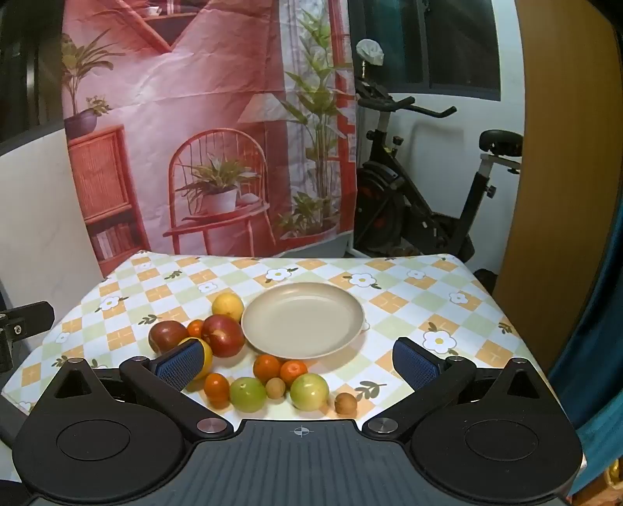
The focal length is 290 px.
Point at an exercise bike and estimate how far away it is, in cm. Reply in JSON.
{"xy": [392, 215], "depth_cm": 142.2}
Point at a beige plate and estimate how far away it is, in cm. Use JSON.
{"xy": [297, 320], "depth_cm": 48.5}
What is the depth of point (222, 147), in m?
1.00
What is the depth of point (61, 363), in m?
0.38
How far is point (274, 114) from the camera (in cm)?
105.6
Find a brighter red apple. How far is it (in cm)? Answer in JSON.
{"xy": [221, 331], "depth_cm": 39.8}
